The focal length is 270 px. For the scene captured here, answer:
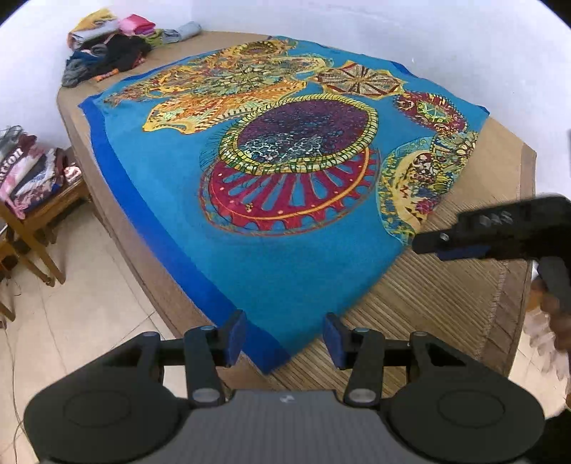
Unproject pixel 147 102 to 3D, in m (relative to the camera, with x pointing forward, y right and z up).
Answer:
(0.445, -0.289, 0.312)

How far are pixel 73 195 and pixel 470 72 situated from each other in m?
1.475

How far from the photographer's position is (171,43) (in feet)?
2.952

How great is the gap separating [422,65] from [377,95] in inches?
14.66

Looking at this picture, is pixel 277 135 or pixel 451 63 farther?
pixel 451 63

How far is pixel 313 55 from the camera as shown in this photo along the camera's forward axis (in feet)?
2.038

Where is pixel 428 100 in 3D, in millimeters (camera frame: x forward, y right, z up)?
(485, 332, 349)

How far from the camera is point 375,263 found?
0.776ft

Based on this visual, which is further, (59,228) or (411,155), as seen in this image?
(59,228)

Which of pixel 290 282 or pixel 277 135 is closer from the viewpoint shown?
pixel 290 282

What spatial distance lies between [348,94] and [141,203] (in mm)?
421

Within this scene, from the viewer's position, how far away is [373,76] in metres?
0.535

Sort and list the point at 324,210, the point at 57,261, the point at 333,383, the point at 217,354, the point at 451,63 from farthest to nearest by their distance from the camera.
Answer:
the point at 57,261 > the point at 451,63 > the point at 324,210 > the point at 333,383 > the point at 217,354

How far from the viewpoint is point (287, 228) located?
25.5cm

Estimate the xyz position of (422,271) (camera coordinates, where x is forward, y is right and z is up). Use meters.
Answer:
(0.235, 0.133, -0.020)

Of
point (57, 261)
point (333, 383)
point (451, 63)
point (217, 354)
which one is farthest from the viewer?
point (57, 261)

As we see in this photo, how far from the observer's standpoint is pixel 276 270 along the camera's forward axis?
0.229 meters

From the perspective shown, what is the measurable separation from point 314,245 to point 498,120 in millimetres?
758

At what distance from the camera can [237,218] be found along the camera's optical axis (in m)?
0.259

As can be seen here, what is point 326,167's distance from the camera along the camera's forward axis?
12.14 inches

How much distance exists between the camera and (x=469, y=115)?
1.583 ft

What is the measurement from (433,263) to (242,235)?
0.193m

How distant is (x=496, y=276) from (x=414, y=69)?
2.408 ft
